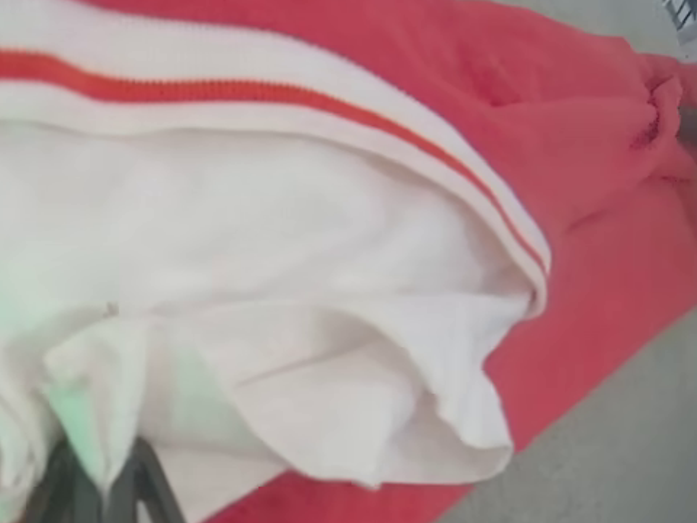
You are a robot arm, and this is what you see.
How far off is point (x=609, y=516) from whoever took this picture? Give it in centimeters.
30.7
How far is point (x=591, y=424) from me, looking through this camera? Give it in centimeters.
31.3
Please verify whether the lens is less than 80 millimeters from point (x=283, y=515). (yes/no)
No.
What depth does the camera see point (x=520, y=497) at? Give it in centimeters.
25.2
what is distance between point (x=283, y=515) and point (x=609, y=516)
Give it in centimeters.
19.6
